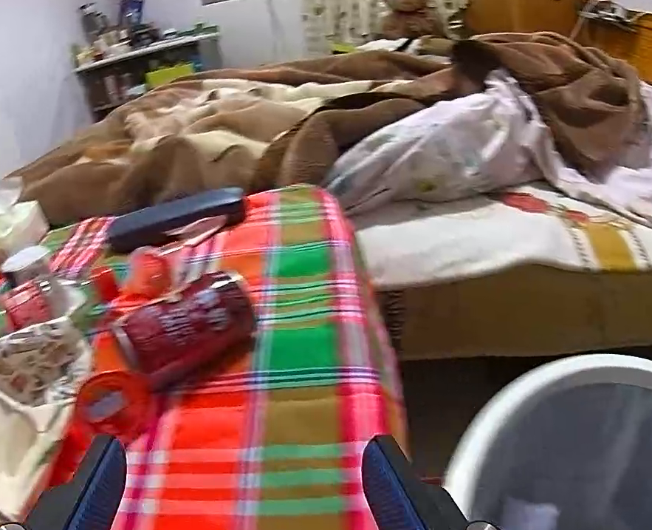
The camera sees pixel (230, 37) at a depth of 238.9 cm.
The camera's distance to pixel (311, 92) is greater than its distance to pixel (95, 216) by 48.8 cm.
Comparing how far pixel (111, 316) and pixel (430, 30) are from the camera, the farther is pixel (430, 30).
The real-world distance between pixel (95, 216) and pixel (111, 316) is approximately 31.1 cm.
In camera coordinates, pixel (301, 114) has a depth of 86.0 cm.
The distance between the camera and pixel (93, 199) comes out to 58.8 cm.
The actual distance between pixel (430, 30) and pixel (93, 199) is close to 225.0 cm.
